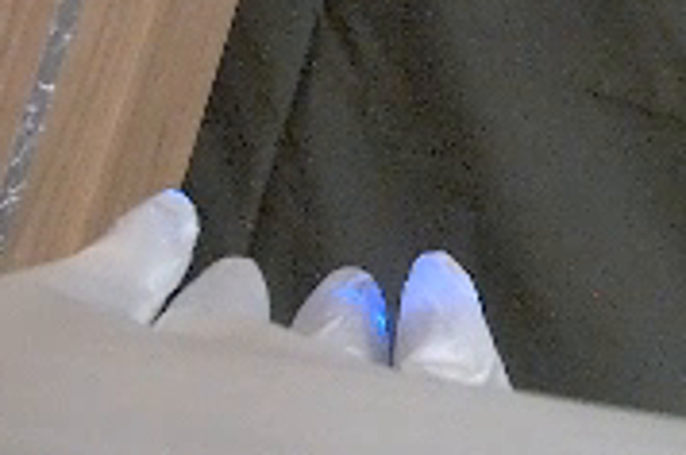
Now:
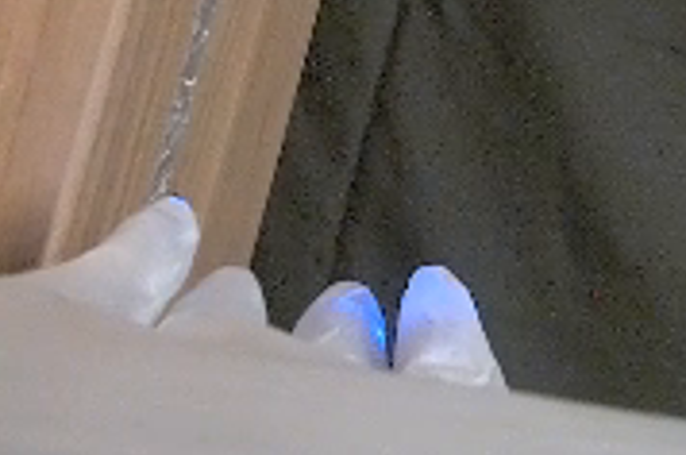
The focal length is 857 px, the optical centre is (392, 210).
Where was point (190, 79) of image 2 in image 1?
[48, 83]
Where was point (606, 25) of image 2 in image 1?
[520, 63]
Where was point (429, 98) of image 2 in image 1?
[340, 131]
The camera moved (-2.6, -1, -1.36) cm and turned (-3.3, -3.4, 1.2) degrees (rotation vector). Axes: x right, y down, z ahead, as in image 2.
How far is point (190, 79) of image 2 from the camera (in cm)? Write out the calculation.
In image 1: (48, 83)
Lens distortion: small, but non-square pixels can throw off triangulation
Depth by eye ≈ 29.2 cm
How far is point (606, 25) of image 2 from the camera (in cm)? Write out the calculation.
In image 1: (520, 63)
Lens distortion: small, but non-square pixels can throw off triangulation
Depth by eye ≈ 56.4 cm
